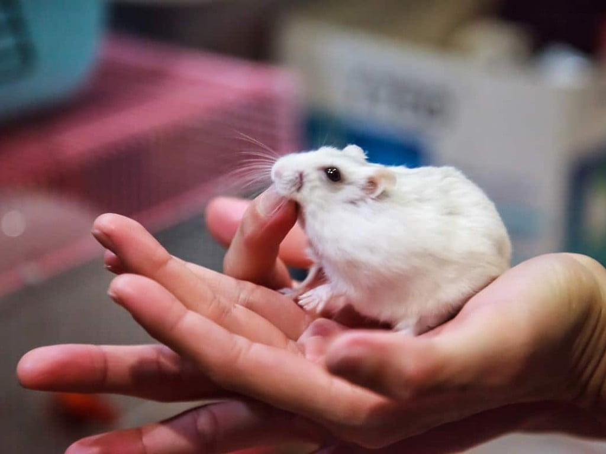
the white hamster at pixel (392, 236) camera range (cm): 34.3
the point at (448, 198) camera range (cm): 35.2
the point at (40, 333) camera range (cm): 45.1
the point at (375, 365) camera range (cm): 28.2
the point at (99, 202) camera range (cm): 50.0
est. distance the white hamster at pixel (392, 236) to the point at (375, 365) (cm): 7.0
